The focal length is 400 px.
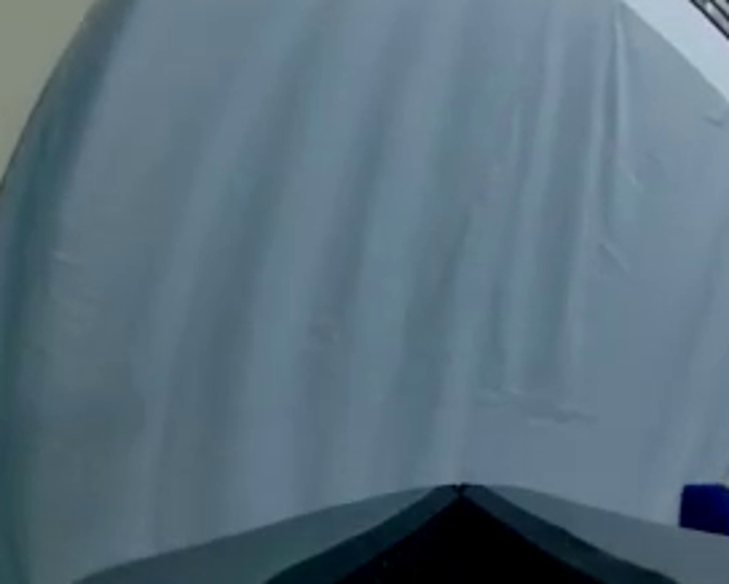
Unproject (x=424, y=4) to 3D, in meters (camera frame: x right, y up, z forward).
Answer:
(0.085, 0.521, 0.631)

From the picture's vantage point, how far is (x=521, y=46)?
2.158 feet

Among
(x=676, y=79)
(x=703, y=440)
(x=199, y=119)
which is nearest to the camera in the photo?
(x=199, y=119)

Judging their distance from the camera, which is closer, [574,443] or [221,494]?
[221,494]

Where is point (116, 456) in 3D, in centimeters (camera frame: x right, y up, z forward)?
(-41.1, -26.3, 62.4)

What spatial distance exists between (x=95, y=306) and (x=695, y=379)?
50.78 inches

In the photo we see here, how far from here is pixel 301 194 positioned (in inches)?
24.85

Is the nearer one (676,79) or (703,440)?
(676,79)

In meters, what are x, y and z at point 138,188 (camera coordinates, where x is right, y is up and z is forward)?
(-0.352, 0.151, 0.604)

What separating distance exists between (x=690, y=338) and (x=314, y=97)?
99.9 cm

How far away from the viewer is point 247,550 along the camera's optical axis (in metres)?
0.072

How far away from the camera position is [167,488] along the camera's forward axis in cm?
63.2

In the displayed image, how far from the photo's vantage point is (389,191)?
0.647 meters

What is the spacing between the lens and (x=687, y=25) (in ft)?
5.051

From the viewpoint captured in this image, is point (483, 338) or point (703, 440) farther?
point (703, 440)

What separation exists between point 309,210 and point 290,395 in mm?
289

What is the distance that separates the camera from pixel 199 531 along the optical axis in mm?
637

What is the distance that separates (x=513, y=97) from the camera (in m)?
0.662

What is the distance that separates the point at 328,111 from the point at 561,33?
50.8 centimetres

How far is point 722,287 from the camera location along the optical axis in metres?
0.804

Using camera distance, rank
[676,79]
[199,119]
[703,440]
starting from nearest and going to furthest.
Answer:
1. [199,119]
2. [676,79]
3. [703,440]

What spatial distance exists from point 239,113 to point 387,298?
0.375 m

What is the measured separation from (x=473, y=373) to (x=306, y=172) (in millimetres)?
434
